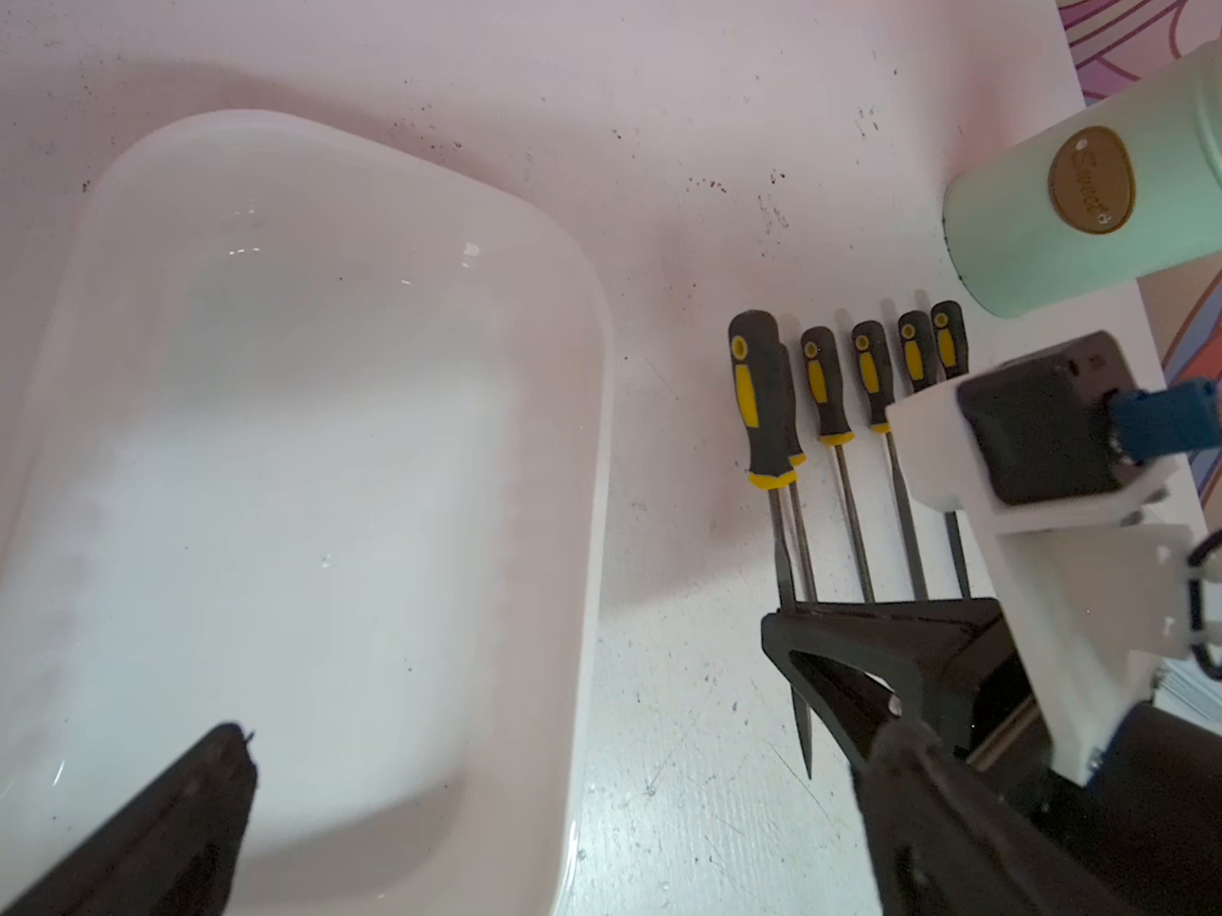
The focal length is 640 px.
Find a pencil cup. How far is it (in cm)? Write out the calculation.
Location: (1155, 181)
Edges: (1109, 98), (1162, 268)
Span in pixels = sqrt((1162 - 1109)^2 + (268 - 98)^2) = 178 px
Actual span: about 9.6 cm
Distance = focal length * actual span / span in pixels = 640 * 9.6 / 178 = 34.5 cm
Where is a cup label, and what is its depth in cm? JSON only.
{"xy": [1092, 168], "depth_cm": 36.4}
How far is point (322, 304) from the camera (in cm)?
25.2
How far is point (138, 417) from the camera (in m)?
0.22
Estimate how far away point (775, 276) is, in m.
0.37
